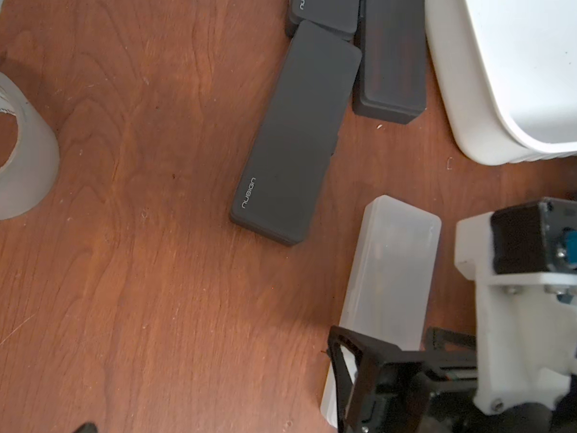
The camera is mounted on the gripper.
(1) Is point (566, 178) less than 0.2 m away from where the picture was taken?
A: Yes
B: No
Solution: B
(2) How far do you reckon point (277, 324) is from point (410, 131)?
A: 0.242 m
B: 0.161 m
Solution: A
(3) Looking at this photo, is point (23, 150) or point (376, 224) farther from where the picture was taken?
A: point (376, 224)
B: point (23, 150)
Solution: A
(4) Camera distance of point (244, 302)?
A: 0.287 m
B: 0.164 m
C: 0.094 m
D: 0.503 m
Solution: A
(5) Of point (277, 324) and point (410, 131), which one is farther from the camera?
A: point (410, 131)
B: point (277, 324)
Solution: A
